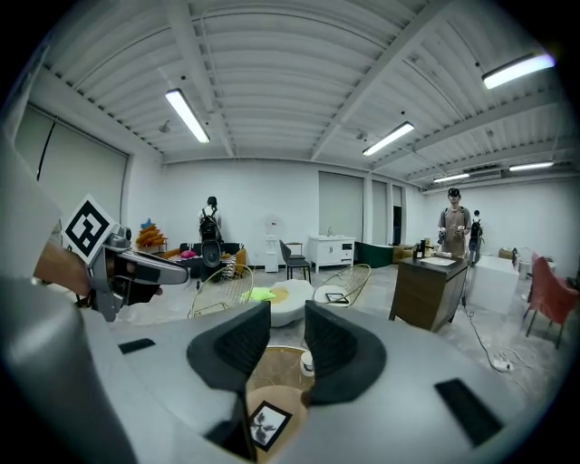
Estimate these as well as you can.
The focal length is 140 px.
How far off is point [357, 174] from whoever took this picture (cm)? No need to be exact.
353cm
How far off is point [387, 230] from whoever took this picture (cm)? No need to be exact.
387cm
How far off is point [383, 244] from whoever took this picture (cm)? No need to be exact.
389cm
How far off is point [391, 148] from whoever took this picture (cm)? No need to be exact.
235cm
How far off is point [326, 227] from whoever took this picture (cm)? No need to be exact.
354cm
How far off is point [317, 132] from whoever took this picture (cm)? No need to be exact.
223cm
